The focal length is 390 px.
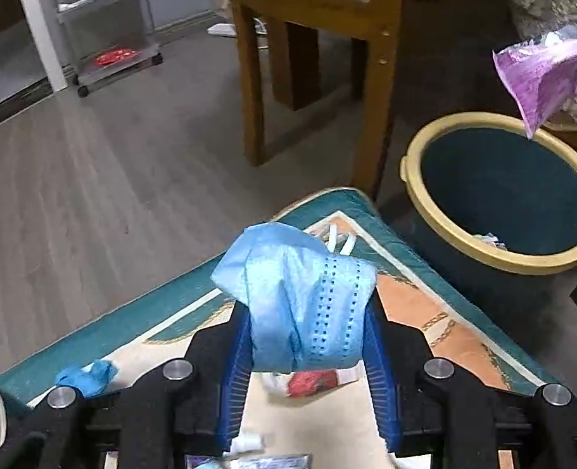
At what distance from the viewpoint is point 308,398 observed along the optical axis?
30.3 cm

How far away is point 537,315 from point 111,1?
1.480 meters

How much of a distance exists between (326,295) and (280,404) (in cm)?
21.9

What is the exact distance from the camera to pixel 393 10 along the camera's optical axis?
0.387 m

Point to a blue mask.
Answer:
(298,299)

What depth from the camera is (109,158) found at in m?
0.941

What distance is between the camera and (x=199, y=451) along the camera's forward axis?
6.9cm

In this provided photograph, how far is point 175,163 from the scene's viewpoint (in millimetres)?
896

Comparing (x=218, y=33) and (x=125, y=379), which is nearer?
(x=125, y=379)

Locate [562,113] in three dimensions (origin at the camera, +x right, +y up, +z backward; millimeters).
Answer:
(360, 153, -403)

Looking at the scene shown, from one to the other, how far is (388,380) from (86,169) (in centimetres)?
102.6

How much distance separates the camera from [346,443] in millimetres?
274

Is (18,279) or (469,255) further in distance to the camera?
(18,279)

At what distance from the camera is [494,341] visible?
12.07 inches

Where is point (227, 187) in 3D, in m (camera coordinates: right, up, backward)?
(-0.132, 0.098, -0.823)

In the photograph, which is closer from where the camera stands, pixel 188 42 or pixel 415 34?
pixel 415 34

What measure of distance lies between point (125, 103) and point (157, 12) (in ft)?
1.816

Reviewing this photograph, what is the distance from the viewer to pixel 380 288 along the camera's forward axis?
0.359m
